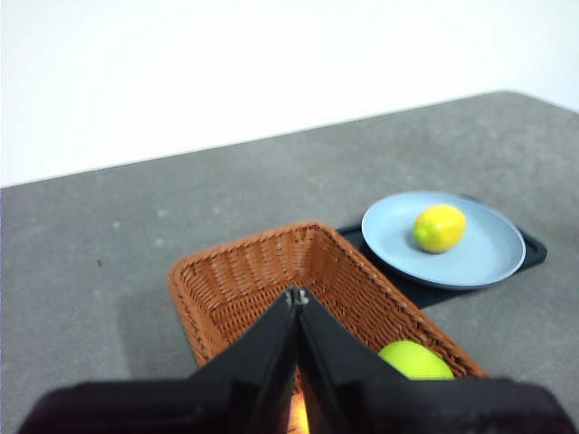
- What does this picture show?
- A black gripper reaches over a brown woven basket holding fruit on a grey table, with a yellow fruit on a pale blue plate nearby.
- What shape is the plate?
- Round
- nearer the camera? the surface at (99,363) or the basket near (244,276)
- the surface at (99,363)
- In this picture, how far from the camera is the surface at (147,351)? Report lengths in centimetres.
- 41.4 centimeters
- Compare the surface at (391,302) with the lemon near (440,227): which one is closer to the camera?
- the surface at (391,302)
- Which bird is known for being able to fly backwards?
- The hummingbird is known for being able to fly backwards.
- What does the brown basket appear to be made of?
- Woven wicker or a wicker-like material
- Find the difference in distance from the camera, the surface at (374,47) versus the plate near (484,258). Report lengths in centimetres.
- 31.7 centimeters
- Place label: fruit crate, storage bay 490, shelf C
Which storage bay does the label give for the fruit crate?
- Bay 490
